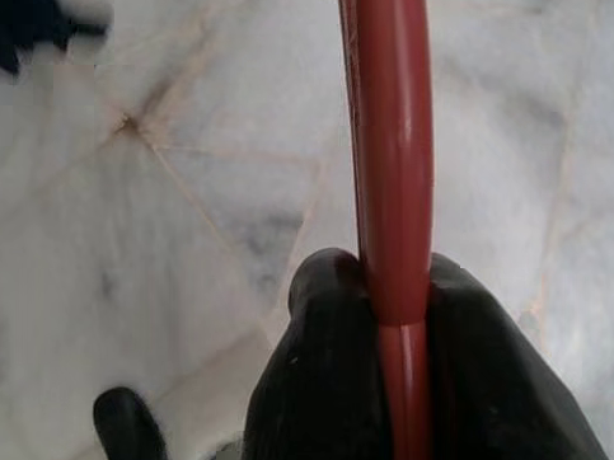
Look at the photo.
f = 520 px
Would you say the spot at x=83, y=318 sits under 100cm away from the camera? yes
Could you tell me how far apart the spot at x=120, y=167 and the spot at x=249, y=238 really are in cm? about 19.4cm
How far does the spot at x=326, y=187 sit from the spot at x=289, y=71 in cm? about 15.7cm
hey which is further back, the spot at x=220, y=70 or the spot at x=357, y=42 the spot at x=220, y=70
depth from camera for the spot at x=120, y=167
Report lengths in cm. about 66.6cm
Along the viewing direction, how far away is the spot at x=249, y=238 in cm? about 64.7cm
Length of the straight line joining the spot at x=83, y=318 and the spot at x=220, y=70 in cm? about 36.3cm
